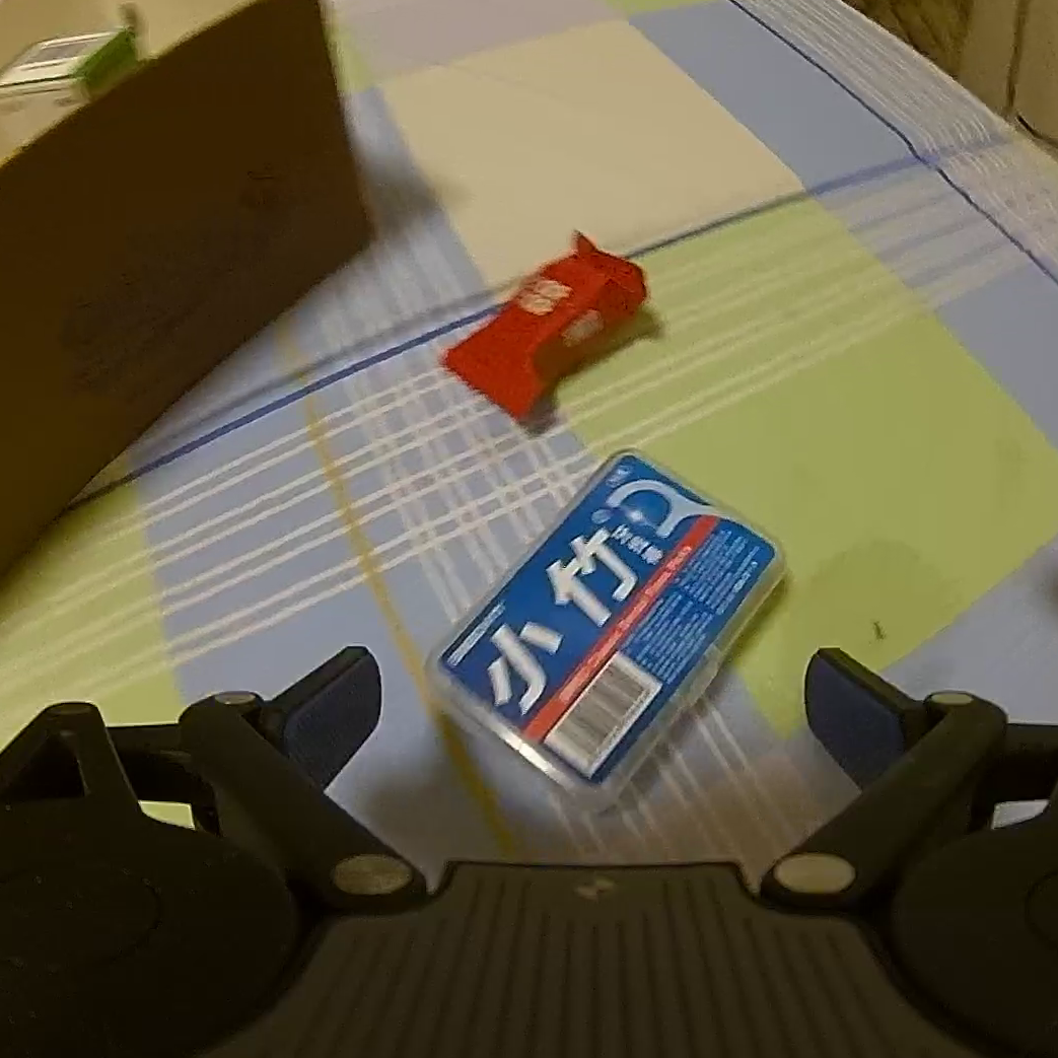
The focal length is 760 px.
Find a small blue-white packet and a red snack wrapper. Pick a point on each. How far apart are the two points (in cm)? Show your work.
Small blue-white packet: pixel (604, 634), depth ≈ 17.4 cm
Red snack wrapper: pixel (553, 323), depth ≈ 23.2 cm
Gap across the image ≈ 8.6 cm
Depth gap = 23.2 − 17.4 = 5.8 cm
Total distance = √(gap across the image² + depth gap²) = √(8.6² + 5.8²) = 10.4 cm
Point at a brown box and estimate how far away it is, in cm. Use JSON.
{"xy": [29, 327], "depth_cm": 17.2}
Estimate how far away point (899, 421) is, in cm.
24.4
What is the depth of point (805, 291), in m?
0.274
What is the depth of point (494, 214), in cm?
29.1
